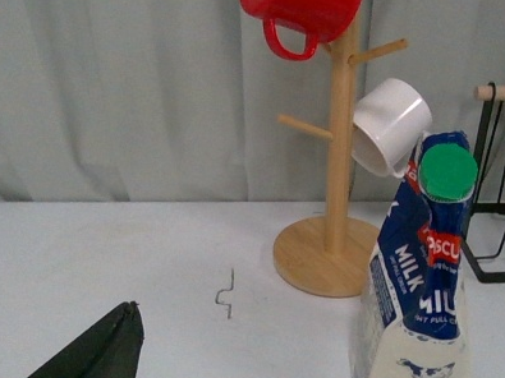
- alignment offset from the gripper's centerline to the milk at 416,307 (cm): 6 right and 13 down
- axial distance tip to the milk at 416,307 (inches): 6
